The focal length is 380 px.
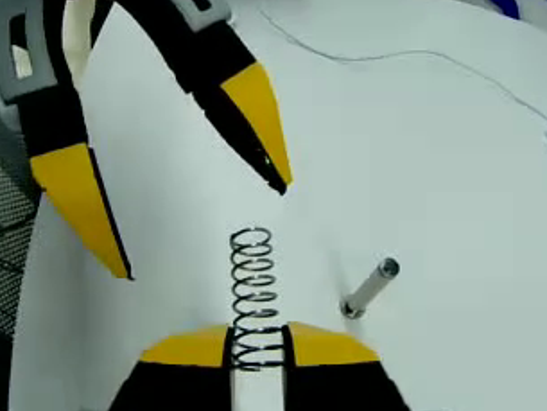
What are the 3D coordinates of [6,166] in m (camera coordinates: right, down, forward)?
(-0.205, -0.023, 0.238)

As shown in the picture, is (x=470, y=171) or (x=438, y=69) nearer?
(x=470, y=171)

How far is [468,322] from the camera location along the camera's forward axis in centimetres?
24.4

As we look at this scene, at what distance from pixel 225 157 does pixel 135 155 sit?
0.072 meters

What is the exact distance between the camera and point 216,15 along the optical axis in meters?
0.132

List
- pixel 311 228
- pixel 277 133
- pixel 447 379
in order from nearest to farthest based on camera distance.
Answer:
pixel 277 133
pixel 447 379
pixel 311 228

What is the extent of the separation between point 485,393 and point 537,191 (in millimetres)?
249

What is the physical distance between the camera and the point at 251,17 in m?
0.463

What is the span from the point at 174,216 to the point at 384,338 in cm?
16.3

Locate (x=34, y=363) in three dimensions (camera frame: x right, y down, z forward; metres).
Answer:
(-0.135, 0.098, 0.175)

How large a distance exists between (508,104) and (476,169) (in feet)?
0.648

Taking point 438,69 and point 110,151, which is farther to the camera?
point 438,69

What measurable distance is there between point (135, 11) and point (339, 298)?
8.06 inches

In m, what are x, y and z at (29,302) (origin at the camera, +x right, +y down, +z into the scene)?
(-0.149, 0.066, 0.195)

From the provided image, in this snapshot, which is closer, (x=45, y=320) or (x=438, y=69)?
(x=45, y=320)

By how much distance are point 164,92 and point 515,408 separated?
1.315 ft

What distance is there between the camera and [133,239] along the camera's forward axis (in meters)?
0.240

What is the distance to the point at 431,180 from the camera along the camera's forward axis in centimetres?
32.6

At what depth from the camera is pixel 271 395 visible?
0.197 m

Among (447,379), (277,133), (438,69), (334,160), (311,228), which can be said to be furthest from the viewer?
(438,69)

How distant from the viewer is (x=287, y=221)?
0.895 feet

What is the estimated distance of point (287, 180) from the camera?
14.2 centimetres

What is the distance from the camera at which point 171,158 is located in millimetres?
287
